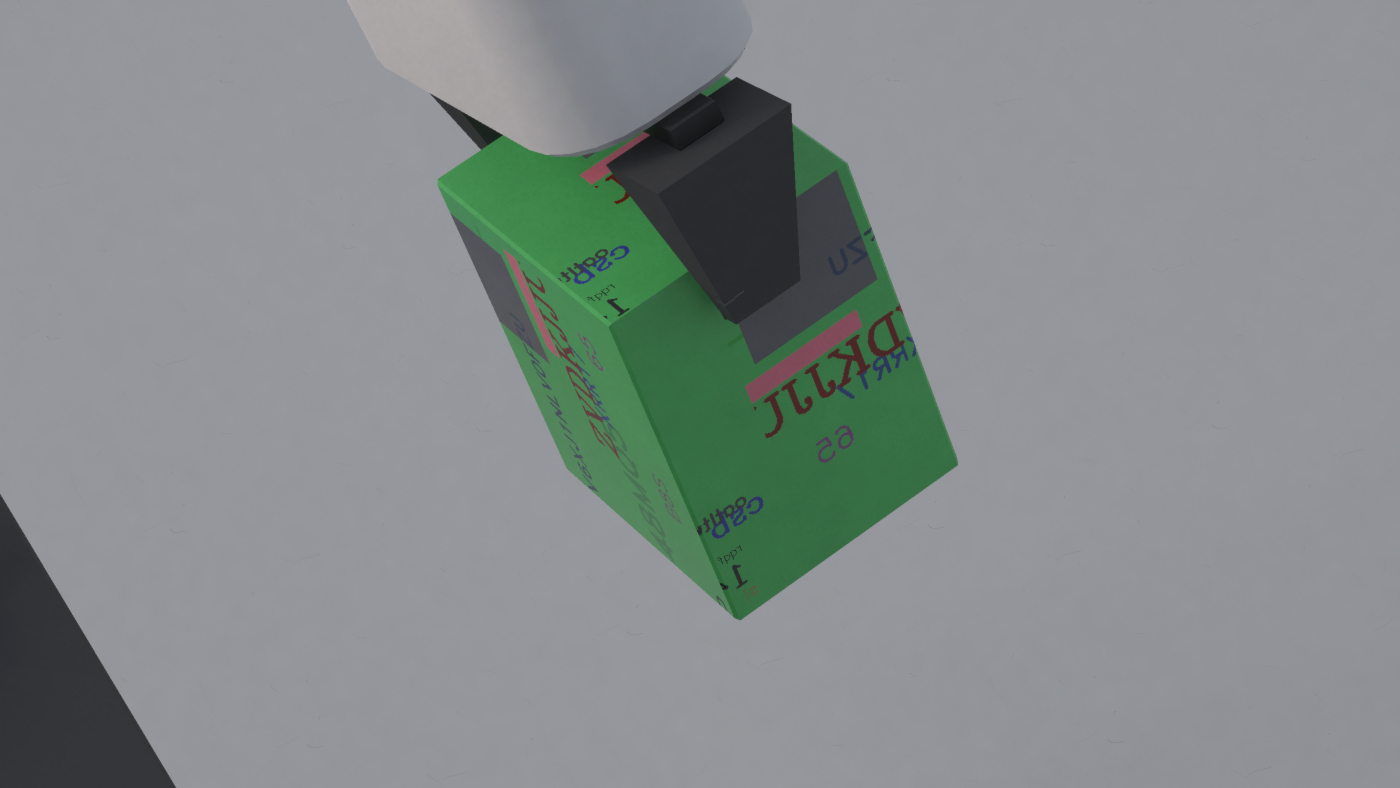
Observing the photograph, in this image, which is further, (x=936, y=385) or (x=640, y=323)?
(x=936, y=385)

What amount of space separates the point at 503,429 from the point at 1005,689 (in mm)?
406

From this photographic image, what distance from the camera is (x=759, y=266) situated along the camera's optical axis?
0.917 meters

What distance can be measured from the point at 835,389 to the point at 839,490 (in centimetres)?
2.8

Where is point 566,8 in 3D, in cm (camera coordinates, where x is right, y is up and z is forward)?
(-2.8, 8.0, 87.6)

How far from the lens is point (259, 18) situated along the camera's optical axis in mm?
3201

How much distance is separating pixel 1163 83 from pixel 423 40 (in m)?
2.268

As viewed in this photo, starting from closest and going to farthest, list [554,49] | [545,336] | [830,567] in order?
[554,49]
[545,336]
[830,567]

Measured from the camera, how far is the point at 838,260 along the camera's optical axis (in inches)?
37.16

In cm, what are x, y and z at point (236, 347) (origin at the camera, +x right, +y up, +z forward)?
(-31.8, 3.2, 290.5)

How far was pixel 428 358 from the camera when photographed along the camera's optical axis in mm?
2898

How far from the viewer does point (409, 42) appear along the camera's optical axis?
937 mm

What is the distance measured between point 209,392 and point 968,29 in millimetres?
688

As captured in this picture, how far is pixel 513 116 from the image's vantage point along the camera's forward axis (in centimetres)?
90.0

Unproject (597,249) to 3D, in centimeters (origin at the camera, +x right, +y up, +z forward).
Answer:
(-2.3, 3.2, 93.7)

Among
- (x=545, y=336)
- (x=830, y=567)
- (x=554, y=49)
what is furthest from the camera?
(x=830, y=567)

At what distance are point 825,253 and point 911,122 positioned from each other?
2.180 metres

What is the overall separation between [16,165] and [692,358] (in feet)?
7.173

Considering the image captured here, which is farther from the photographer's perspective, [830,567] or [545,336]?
[830,567]

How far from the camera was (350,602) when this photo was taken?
106.77 inches

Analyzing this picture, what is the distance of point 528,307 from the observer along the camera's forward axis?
969 millimetres

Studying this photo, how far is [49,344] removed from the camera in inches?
114.36

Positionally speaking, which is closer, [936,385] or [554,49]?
[554,49]
